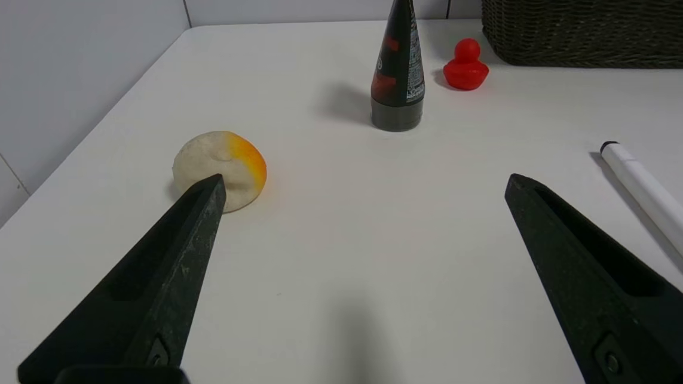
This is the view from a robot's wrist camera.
**Let me know the depth of point 333,381.**
About 0.194 metres

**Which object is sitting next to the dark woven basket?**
The small red object with a rounded knob is next to the basket.

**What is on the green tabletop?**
The tabletop is white, not green.

**What's the camera depth reading for point 99,52?**
About 0.393 metres

**Under 0.13 metres from the camera, the tube @ 398,65? (Y/N)**
N

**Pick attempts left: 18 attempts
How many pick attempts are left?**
There are 18 attempts left.

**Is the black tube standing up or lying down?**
The black tube is standing upright.

